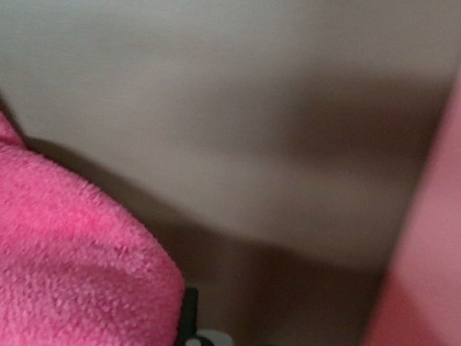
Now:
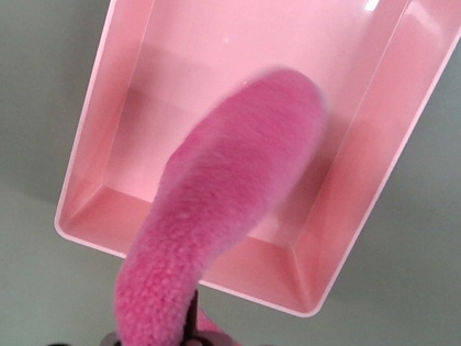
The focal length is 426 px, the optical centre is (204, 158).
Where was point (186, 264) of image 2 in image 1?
moved
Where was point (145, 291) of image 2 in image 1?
moved
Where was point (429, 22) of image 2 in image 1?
out of view
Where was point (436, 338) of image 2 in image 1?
out of view
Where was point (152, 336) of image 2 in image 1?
moved
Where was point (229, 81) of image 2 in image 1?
out of view
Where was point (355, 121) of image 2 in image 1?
out of view
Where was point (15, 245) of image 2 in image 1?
out of view
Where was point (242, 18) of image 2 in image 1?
out of view
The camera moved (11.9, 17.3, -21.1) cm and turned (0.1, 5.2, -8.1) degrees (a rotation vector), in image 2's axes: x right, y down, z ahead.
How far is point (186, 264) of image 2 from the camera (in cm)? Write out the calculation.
Match in image 1: it moved, so can't triangulate
Depth ≈ 13.0 cm
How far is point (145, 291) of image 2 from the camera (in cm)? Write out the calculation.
Match in image 1: it moved, so can't triangulate
Depth ≈ 12.1 cm
